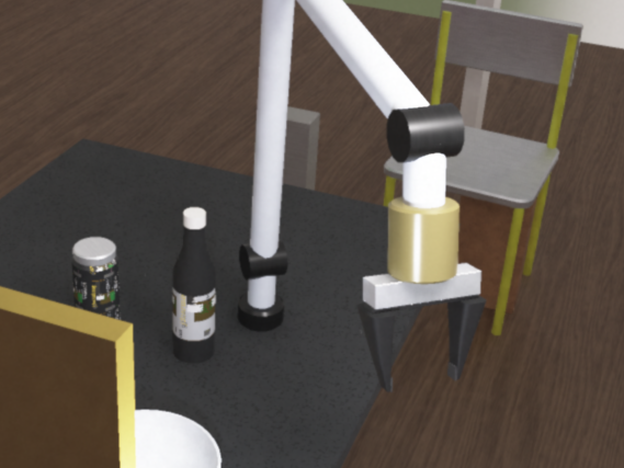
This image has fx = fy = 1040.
<question>What's the distance from my viewpoint to the jar located at (95, 276)? Use m.</question>
<answer>Approx. 1.46 meters</answer>
<question>The spot at pixel (381, 372) is how far from the camera? Use m.</question>
<answer>Approx. 1.07 meters</answer>
<question>Please determine how far apart the jar located at (95, 276) and the bottle located at (193, 293) are. Use m.</question>
<answer>Approx. 0.14 meters</answer>
<question>Check: the spot at pixel (281, 311) nearer than 4 meters to camera? Reply YES or NO.</question>
<answer>YES</answer>
<question>What's the z-distance of the spot at pixel (282, 267) from the camera? Use m.</question>
<answer>Approx. 1.53 meters</answer>
<question>Estimate depth: the bottle located at (193, 293). Use m.</question>
<answer>Approx. 1.43 meters</answer>
